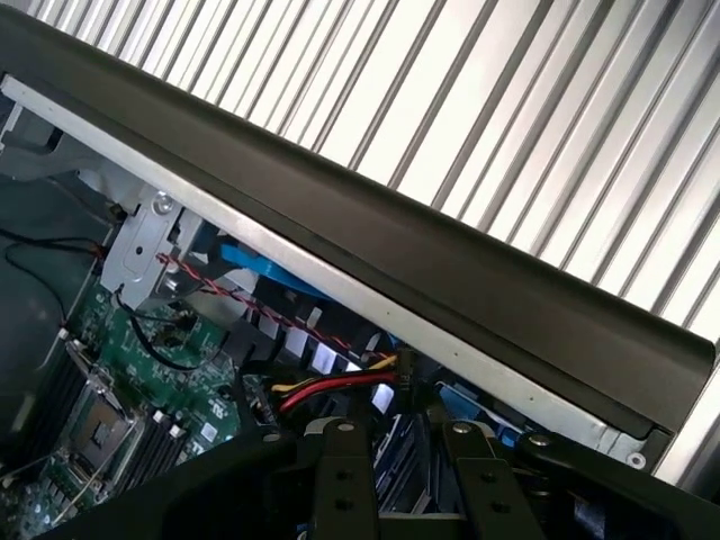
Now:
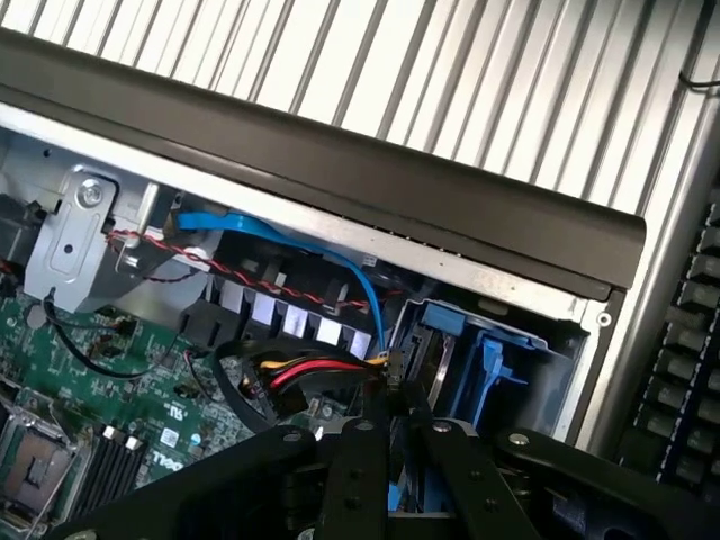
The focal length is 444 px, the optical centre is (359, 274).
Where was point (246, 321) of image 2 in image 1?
[280, 348]
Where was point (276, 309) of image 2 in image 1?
[308, 343]
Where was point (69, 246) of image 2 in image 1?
[140, 248]
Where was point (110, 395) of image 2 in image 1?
[166, 381]
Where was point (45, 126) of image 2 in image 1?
[118, 149]
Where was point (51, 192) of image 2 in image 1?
[133, 197]
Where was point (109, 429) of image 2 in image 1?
[159, 413]
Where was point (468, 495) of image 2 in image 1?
on the gripper
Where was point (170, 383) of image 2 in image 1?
[217, 381]
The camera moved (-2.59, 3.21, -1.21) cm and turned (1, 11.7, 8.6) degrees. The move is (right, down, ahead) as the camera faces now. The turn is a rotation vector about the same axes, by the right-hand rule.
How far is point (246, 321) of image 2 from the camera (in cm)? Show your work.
In image 1: (280, 348)
Lens distortion: small
Without the rotation = (280, 348) rotated by (-1, -11.7, -8.6) degrees = (195, 379)
Parallax in y = 379 - 321 = 58 px
Pixels from centre = 379 - 274 = 105 px
Depth = (focal length × move down - pixels from centre × move ahead) / parallax = (444 × 3.21 - 105 × (-1.21)) / 58 = (1425.24 - (-127.05)) / 58 = 1552.29 / 58 = 26.8 cm
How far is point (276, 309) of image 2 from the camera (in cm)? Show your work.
In image 1: (308, 343)
Lens distortion: small
Without the rotation = (308, 343) rotated by (-1, -11.7, -8.6) degrees = (225, 368)
Parallax in y = 368 - 309 = 59 px
Pixels from centre = 368 - 274 = 94 px
Depth = (focal length × move down - pixels from centre × move ahead) / parallax = (444 × 3.21 - 94 × (-1.21)) / 59 = (1425.24 - (-113.74)) / 59 = 1538.98 / 59 = 26.1 cm
